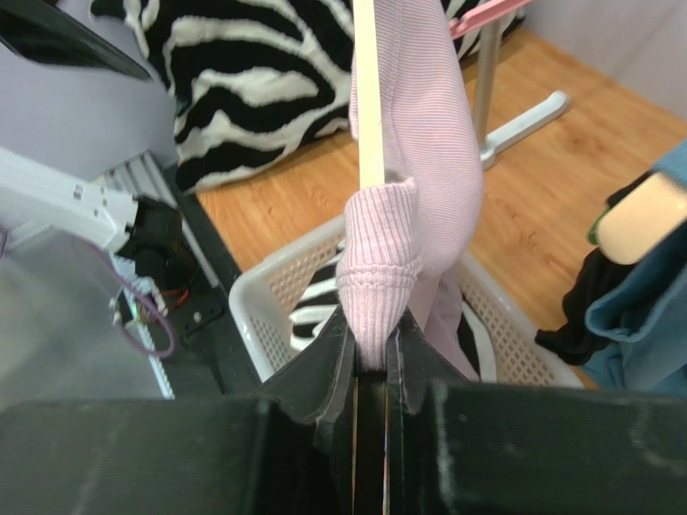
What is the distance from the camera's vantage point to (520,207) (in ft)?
2.202

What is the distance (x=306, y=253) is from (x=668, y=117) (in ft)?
2.045

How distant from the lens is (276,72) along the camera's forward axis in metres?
0.695

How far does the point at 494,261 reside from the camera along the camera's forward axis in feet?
2.078

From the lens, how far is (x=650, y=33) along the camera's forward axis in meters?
0.672

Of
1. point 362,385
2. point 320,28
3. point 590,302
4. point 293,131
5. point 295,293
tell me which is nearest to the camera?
point 362,385

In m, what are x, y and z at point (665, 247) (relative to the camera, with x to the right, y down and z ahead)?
(0.193, -0.006, 0.264)

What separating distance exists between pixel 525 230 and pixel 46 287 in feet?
2.465

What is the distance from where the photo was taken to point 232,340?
64.4 cm

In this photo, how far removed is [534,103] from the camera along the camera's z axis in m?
0.776

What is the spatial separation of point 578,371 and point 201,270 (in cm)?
53.9

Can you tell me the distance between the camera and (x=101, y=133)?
83.3 centimetres

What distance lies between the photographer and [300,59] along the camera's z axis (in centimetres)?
69.3

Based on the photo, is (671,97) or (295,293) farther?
(671,97)

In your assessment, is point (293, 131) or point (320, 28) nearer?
point (320, 28)

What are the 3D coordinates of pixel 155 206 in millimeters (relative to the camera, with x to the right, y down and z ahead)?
(-242, -66, 609)

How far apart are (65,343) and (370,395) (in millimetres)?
726
